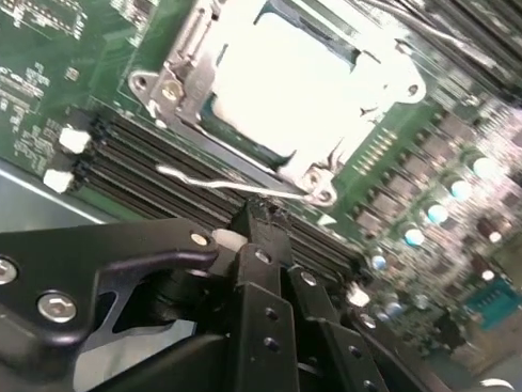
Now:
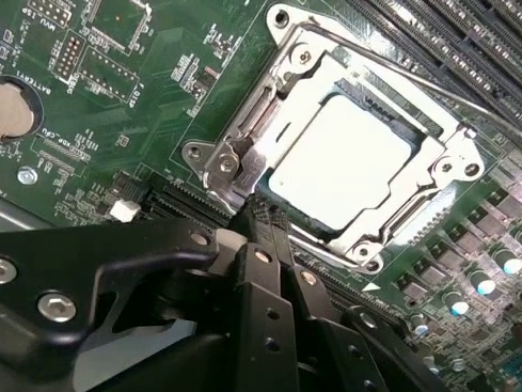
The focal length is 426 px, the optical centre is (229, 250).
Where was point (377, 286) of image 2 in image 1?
[333, 219]
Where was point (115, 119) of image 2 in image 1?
[63, 51]
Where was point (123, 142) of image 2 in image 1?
[72, 75]
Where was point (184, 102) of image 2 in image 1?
[126, 30]
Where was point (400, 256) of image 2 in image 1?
[352, 186]
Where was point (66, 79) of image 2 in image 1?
[12, 11]
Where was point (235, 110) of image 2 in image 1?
[174, 36]
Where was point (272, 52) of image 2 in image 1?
out of view
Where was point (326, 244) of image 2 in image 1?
[276, 173]
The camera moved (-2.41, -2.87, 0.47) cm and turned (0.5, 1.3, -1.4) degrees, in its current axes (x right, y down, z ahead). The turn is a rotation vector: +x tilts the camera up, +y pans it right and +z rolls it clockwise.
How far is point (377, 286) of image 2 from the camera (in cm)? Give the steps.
In image 1: (333, 219)
Lens distortion: small
With the camera's turn undone = (333, 219) rotated by (-0.5, -1.3, 1.4) degrees = (323, 225)
Shift in y = 225 - 286 = -61 px
Pixels from centre = 225 - 250 = -25 px
Depth = (focal length · move down - pixels from centre · move ahead) / shift = (426 · (-2.87) - (-25) · 0.47) / (-61) = (-1222.62 - (-11.75)) / (-61) = -1210.87 / (-61) = 19.9 cm
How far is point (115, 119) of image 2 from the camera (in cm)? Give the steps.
In image 1: (63, 51)
Lens distortion: small
With the camera's turn undone = (63, 51) rotated by (-0.5, -1.3, 1.4) degrees = (57, 50)
Shift in y = 50 - 119 = -69 px
Pixels from centre = 50 - 250 = -200 px
Depth = (focal length · move down - pixels from centre · move ahead) / shift = (426 · (-2.87) - (-200) · 0.47) / (-69) = (-1222.62 - (-94)) / (-69) = -1128.62 / (-69) = 16.4 cm
